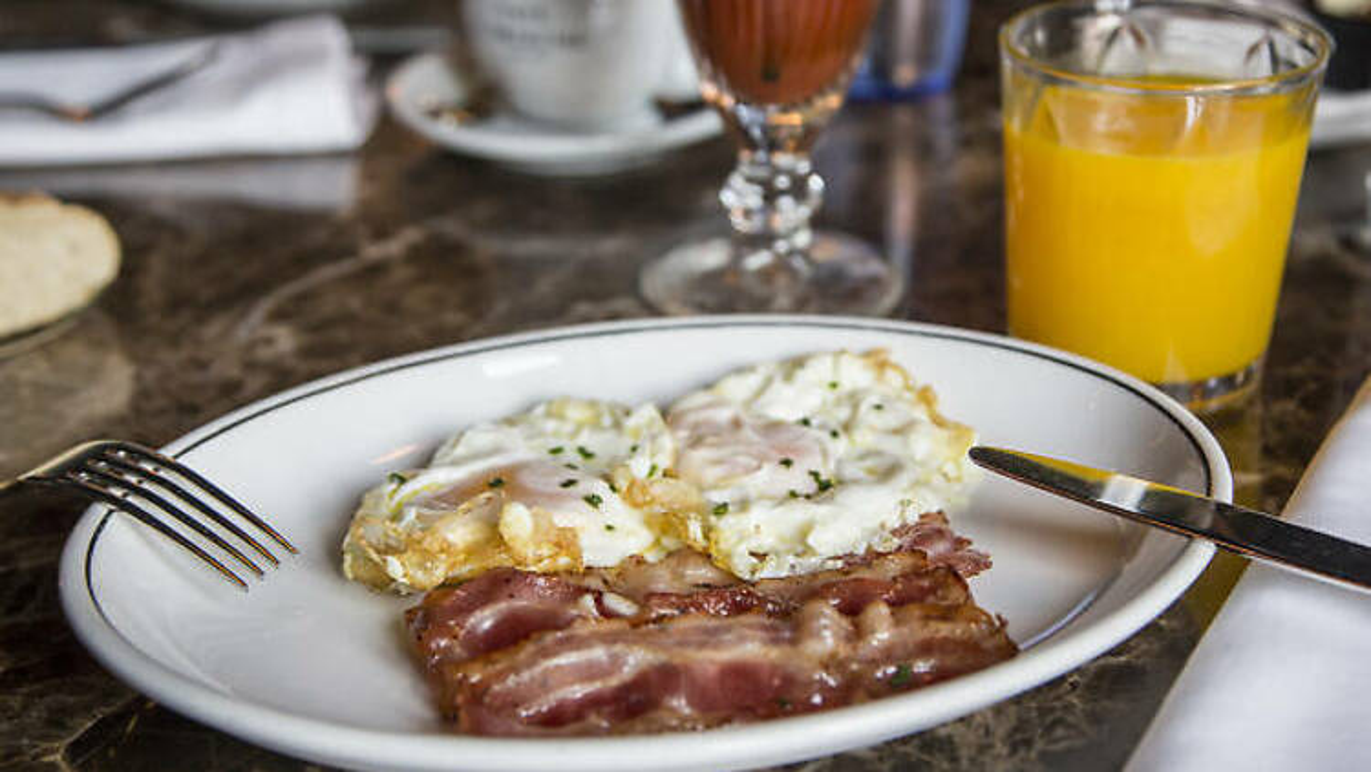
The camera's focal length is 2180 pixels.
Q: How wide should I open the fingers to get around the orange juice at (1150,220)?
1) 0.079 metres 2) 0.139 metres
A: 1
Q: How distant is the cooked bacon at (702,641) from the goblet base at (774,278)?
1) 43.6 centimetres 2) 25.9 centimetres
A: 2
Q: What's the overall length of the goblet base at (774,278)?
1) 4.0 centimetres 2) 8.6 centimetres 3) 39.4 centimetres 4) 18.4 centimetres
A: 2
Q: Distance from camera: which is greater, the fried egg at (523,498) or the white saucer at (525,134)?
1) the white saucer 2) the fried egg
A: 1
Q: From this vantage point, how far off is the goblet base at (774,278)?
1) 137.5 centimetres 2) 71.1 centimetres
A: 2
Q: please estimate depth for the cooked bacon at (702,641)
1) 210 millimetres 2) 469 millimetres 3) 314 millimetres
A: 2
